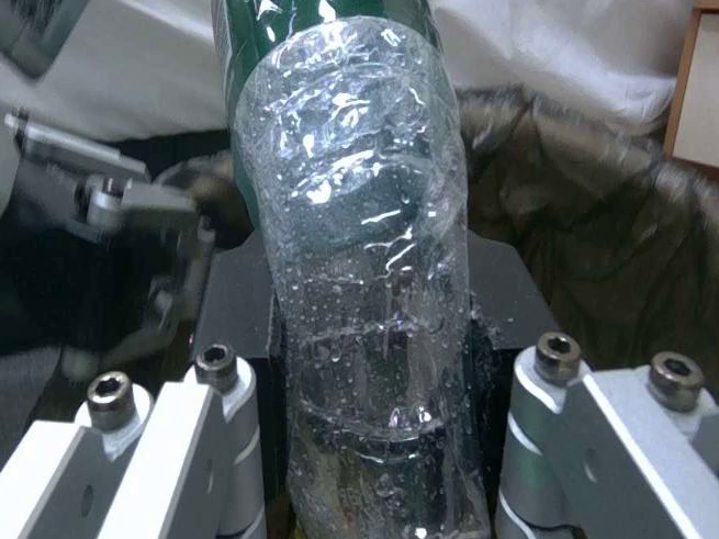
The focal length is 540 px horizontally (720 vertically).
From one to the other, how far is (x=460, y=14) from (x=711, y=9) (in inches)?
14.60

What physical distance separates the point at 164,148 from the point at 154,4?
96mm

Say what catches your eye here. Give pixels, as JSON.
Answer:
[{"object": "clear plastic bottle", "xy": [352, 205]}]

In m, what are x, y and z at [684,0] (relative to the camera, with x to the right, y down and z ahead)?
(0.416, -0.260, 0.716)

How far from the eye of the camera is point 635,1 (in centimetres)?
68.2

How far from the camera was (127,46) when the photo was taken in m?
0.381

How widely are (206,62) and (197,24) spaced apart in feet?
0.105

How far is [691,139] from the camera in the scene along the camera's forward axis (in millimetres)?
732

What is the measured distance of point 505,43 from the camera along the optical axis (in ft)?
1.882

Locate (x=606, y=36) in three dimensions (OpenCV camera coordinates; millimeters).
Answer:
(296, -211, 665)

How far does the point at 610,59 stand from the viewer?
669 millimetres

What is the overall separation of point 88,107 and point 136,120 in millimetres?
38

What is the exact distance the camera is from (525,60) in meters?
0.591

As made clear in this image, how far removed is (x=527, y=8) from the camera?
59.1cm

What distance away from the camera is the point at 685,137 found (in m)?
0.737
